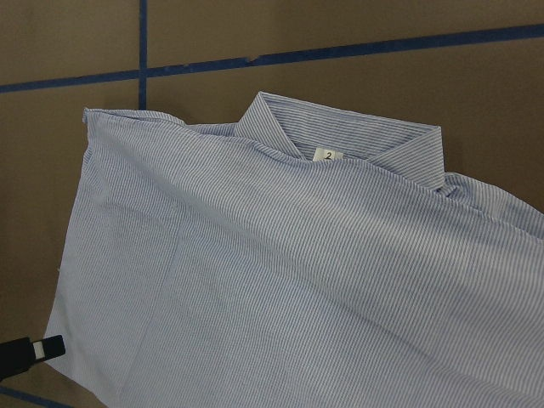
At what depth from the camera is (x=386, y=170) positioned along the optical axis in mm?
325

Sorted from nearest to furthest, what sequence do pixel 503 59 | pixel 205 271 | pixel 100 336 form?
pixel 503 59 < pixel 205 271 < pixel 100 336

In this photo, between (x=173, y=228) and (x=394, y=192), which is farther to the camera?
(x=173, y=228)

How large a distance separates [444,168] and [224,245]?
20.3 cm

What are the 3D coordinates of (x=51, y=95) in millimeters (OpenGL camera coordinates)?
(-264, 128, -468)

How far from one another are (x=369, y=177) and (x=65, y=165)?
349 mm

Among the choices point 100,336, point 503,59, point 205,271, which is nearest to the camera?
point 503,59

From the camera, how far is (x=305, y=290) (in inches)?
13.67

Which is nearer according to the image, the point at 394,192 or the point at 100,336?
the point at 394,192

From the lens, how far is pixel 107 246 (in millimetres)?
427

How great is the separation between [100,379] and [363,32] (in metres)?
0.437

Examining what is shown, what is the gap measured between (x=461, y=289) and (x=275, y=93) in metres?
0.228

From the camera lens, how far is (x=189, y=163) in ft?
1.196

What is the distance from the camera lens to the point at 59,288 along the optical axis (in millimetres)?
447

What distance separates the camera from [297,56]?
0.360m

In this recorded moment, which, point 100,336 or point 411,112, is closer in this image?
point 411,112

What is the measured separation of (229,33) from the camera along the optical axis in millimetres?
383

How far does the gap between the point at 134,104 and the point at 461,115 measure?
1.056ft

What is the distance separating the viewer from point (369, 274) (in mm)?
311

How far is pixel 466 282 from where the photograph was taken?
28.6 cm

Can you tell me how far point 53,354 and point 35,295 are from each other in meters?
0.090

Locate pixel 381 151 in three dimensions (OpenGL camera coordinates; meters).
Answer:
(0.092, 0.043, -0.335)

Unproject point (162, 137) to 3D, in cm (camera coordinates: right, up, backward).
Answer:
(-10.4, 6.2, -37.0)
